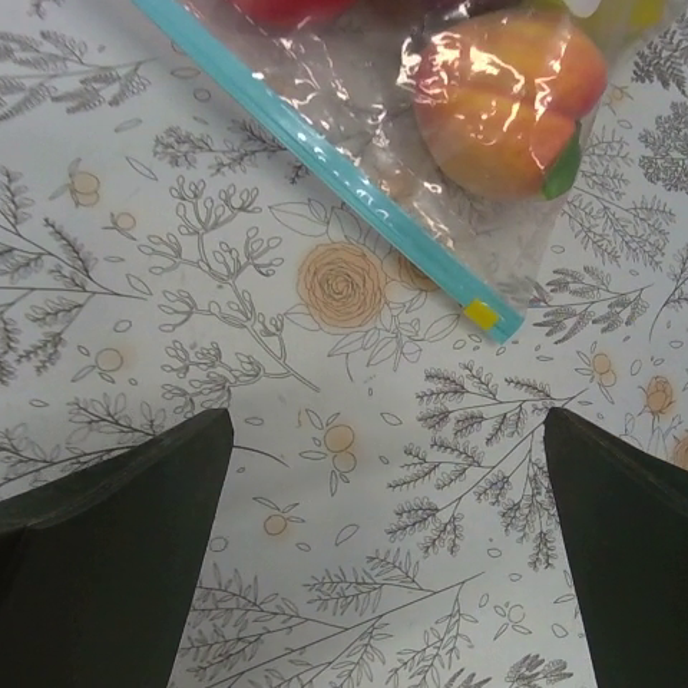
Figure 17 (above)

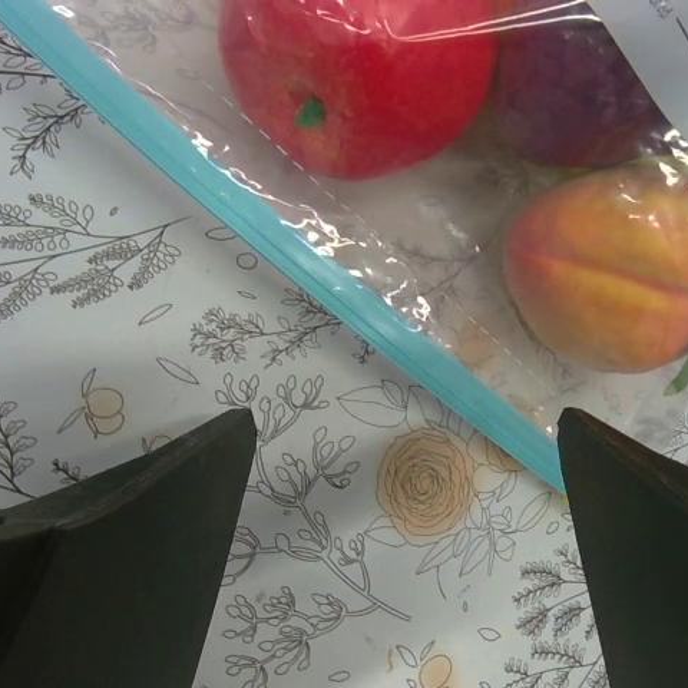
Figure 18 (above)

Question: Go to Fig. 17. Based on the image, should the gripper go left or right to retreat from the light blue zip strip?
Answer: right

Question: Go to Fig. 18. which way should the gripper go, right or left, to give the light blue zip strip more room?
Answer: right

